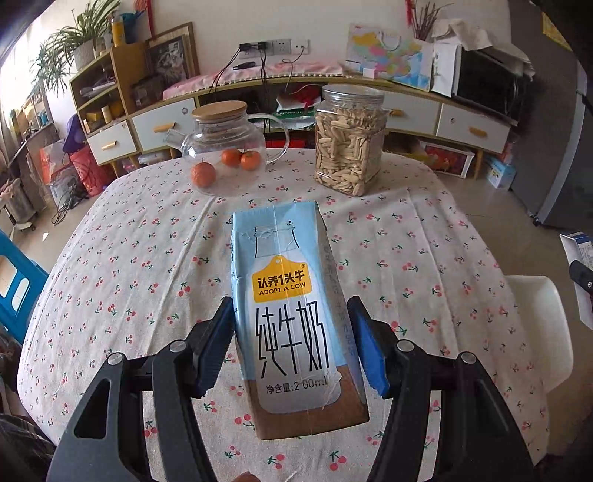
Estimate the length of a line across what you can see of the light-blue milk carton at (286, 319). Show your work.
Real size ≈ 5.0 cm
Endpoints: (236, 331), (346, 307)
Size in the image = sqrt((346 - 236)^2 + (331 - 307)^2) = 113 px
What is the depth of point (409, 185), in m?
0.332
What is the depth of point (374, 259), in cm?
24.4
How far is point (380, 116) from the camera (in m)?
0.256
